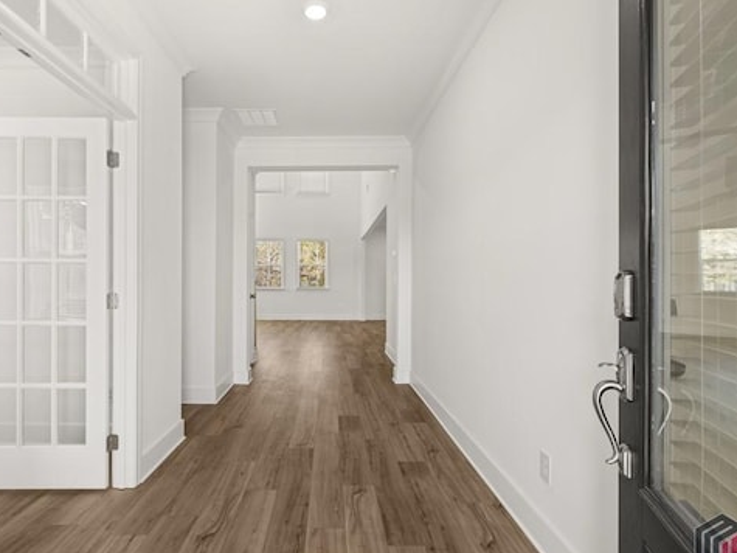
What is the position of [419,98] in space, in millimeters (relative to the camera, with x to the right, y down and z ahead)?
(417, -1513, 3963)

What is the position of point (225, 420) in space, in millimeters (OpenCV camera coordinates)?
(-1180, 1177, 3636)

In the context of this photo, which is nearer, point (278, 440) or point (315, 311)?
point (278, 440)

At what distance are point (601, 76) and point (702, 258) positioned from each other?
37.9 inches

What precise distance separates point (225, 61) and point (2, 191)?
169 cm

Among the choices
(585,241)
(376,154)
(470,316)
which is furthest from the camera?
(376,154)

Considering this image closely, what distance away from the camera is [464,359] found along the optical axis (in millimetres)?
3097

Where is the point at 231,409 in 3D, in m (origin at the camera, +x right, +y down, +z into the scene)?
(-1.22, 1.18, 3.94)

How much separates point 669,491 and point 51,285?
2773 millimetres

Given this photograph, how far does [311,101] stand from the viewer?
397cm

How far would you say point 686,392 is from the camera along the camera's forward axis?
0.93 m

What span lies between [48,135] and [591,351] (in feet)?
9.25

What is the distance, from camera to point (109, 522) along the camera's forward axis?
80.7 inches

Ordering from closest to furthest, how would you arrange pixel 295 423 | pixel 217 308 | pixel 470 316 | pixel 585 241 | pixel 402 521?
pixel 585 241 < pixel 402 521 < pixel 470 316 < pixel 295 423 < pixel 217 308

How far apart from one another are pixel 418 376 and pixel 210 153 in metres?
2.97

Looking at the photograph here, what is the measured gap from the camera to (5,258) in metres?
2.35

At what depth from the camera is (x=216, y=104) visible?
400 cm

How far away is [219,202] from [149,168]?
1.69 metres

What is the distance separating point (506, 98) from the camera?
7.95 feet

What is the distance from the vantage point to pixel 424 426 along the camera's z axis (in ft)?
11.9

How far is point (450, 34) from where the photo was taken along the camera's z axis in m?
2.96

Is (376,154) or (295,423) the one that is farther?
(376,154)

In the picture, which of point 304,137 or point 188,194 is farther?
point 304,137
